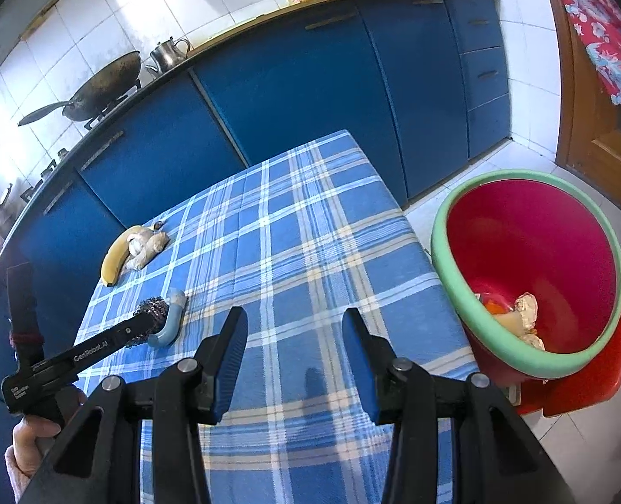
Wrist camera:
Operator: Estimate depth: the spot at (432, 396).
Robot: ~6 cm.
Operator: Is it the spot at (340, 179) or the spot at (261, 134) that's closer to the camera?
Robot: The spot at (340, 179).
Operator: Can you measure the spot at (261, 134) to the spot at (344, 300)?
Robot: ~54 cm.
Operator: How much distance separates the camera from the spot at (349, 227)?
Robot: ~26 cm.
